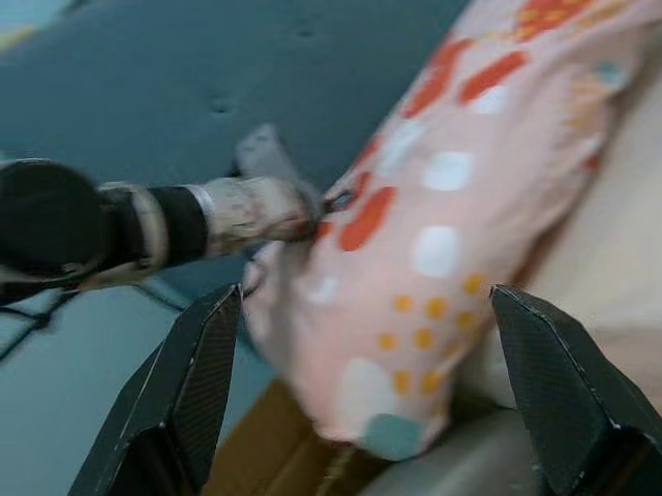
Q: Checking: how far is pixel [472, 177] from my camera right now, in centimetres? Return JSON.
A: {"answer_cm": 29.0}
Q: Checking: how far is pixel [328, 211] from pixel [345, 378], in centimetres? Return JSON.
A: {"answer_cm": 16.0}
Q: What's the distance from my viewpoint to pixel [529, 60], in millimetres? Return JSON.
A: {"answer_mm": 304}
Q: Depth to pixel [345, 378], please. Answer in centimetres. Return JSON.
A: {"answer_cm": 30.1}
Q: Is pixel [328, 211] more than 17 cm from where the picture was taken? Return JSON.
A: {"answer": true}
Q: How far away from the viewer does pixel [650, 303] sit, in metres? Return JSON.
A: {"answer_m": 0.229}
